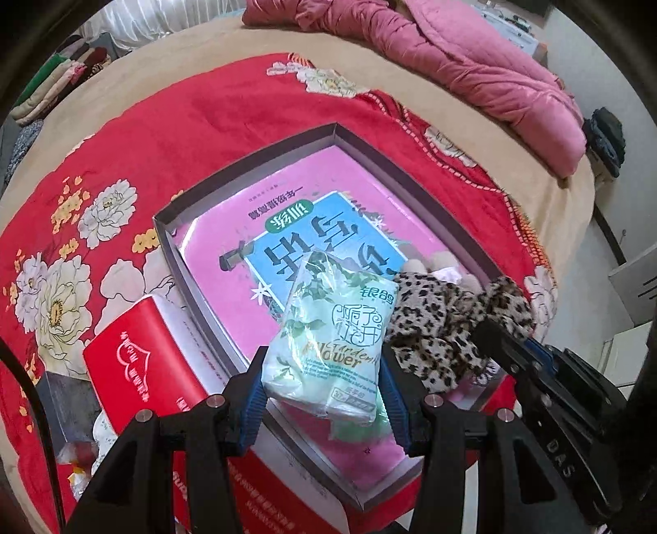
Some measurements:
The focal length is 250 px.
the shallow grey box at (x=246, y=162) depth from viewpoint ... 0.224 metres
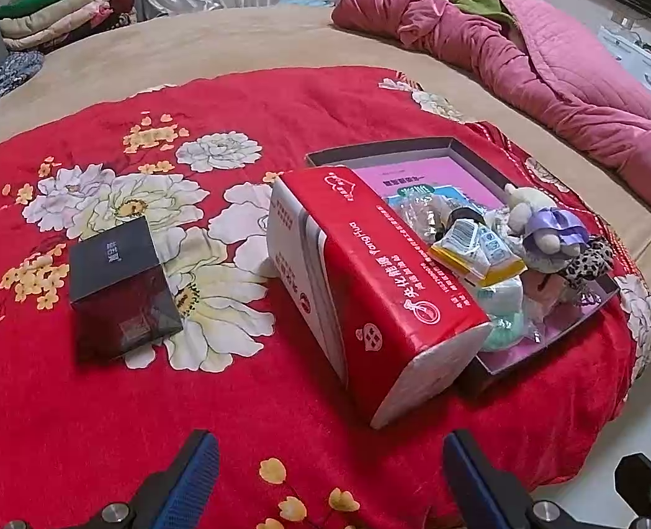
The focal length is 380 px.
the red tissue pack at (x=368, y=273) depth from viewpoint ... 0.220 metres
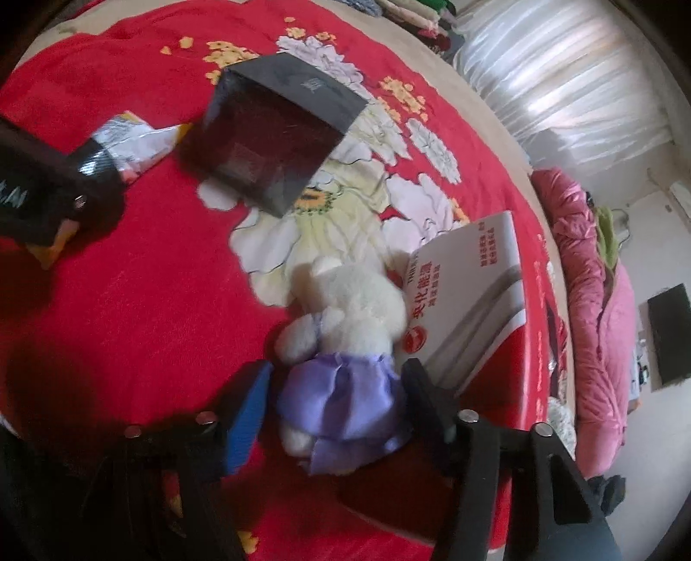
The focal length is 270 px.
pixel (x=361, y=280) depth from viewpoint ... 0.131 metres
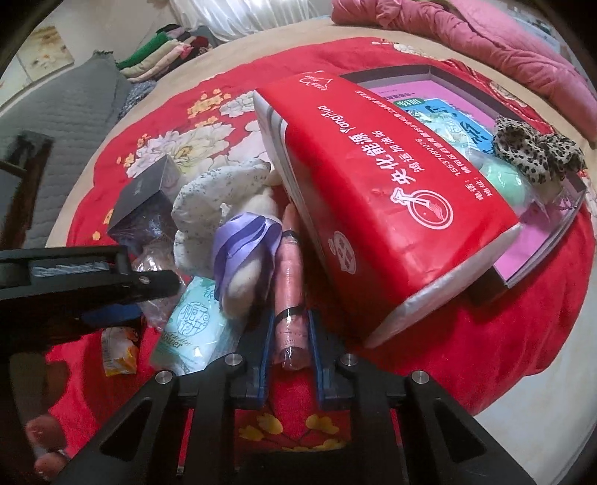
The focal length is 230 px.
the pink roll at (x=289, y=269) depth from viewpoint ... 0.118 metres
